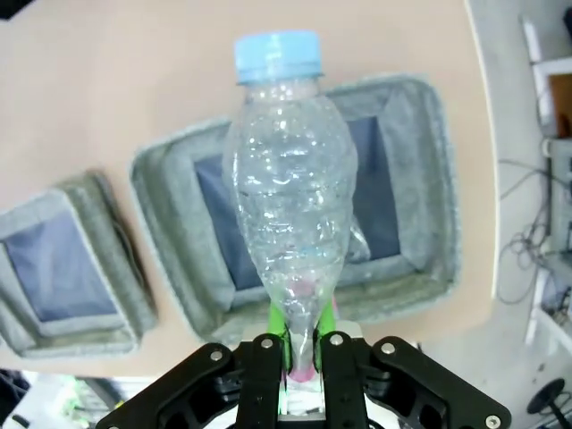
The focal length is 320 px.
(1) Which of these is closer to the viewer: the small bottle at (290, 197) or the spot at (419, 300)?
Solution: the small bottle at (290, 197)
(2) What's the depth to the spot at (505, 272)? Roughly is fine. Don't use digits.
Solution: fifty-two inches
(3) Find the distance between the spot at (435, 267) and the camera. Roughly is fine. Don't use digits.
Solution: thirteen inches
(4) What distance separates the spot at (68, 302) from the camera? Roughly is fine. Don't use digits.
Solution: sixteen inches
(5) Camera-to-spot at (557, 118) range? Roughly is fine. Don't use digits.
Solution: forty-two inches
